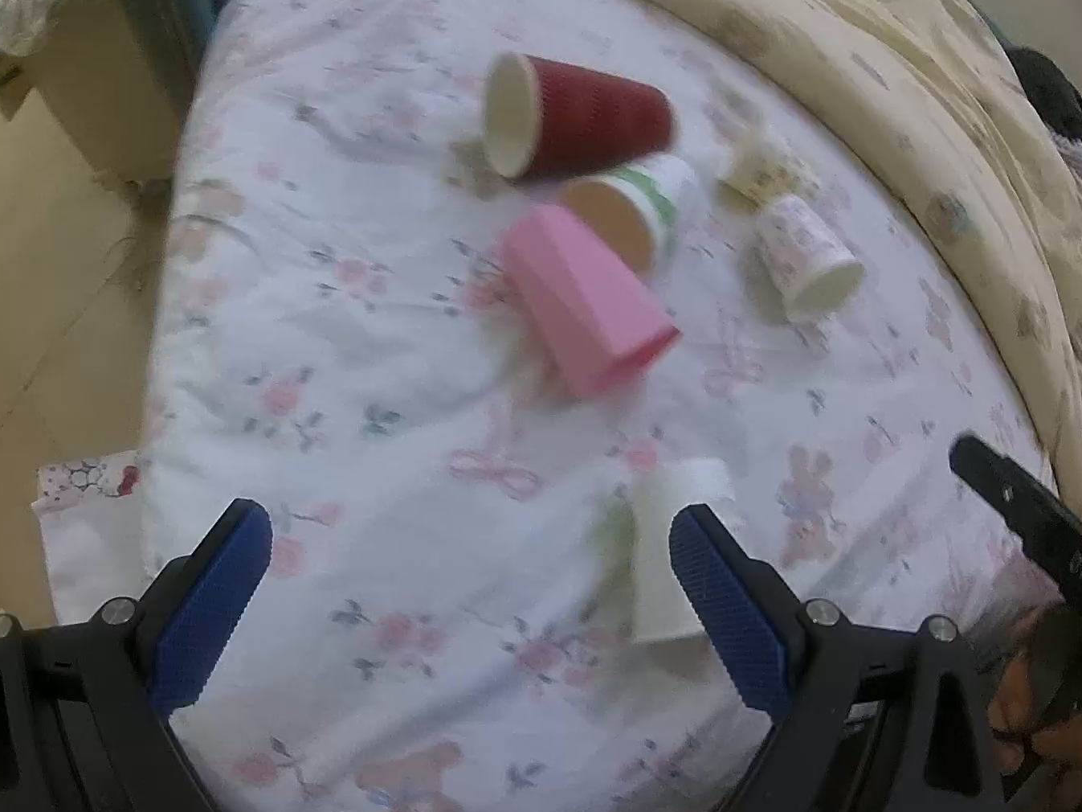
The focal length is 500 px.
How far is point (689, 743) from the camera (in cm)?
18.5
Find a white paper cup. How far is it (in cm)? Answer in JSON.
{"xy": [816, 274], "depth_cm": 25.0}
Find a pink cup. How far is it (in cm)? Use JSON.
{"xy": [602, 326], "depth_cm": 22.4}
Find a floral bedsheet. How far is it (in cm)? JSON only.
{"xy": [432, 684], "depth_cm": 19.9}
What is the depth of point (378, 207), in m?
0.304
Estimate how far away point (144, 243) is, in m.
0.828
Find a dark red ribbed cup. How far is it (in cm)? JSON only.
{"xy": [553, 118], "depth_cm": 26.2}
